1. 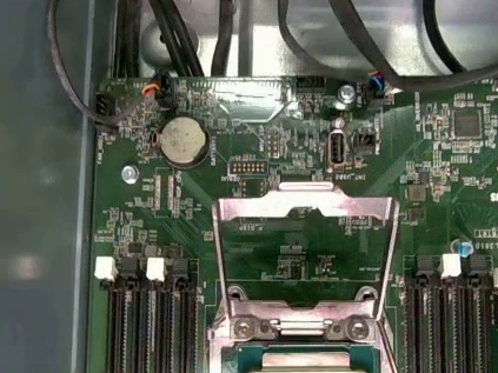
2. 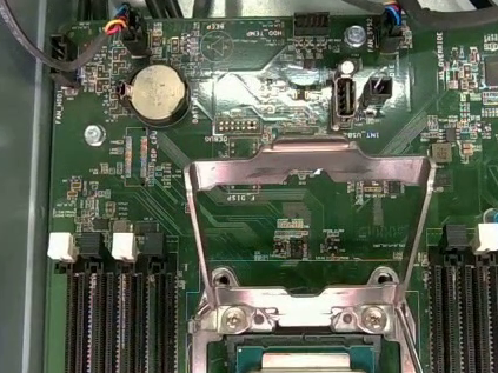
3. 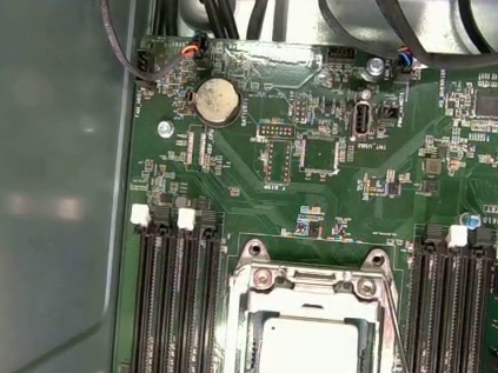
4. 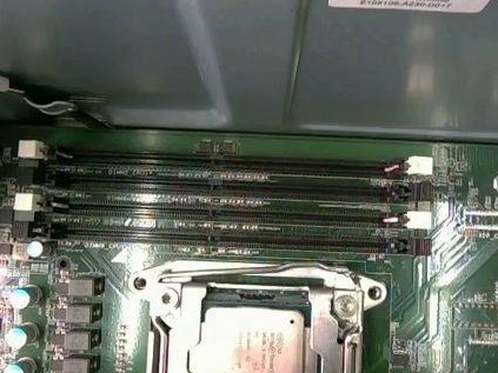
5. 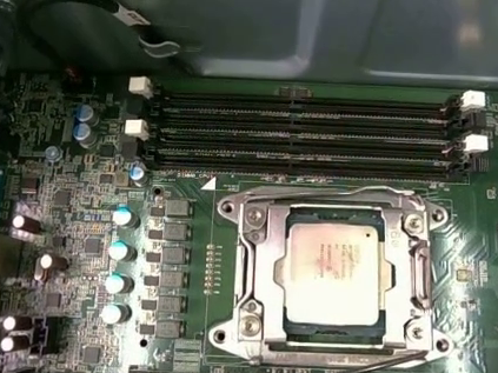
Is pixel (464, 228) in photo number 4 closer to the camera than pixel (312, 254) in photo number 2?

No.

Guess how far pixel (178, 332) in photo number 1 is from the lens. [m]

0.193 meters.

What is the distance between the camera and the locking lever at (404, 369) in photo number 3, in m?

0.201 meters.

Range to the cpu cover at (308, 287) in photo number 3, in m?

0.205 meters.

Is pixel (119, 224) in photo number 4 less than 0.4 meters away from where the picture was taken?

Yes.

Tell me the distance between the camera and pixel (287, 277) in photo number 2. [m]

0.160 meters.

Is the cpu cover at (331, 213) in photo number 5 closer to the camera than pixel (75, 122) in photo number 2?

No.

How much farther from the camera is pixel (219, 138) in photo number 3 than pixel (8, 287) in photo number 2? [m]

0.068 meters.

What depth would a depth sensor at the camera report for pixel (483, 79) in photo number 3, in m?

0.207 meters.

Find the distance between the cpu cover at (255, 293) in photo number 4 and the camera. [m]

0.184 meters.

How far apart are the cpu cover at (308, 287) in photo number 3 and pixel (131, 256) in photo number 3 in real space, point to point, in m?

0.083 meters.

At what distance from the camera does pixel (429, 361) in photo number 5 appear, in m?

0.190 meters.

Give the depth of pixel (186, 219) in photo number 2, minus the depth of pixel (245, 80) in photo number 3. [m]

-0.052 meters.

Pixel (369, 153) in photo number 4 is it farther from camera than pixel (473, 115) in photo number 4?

Yes.

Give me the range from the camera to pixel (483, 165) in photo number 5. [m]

0.192 meters.

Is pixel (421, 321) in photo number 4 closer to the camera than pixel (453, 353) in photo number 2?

No.

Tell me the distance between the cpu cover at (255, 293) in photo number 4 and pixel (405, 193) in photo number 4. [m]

0.070 meters.

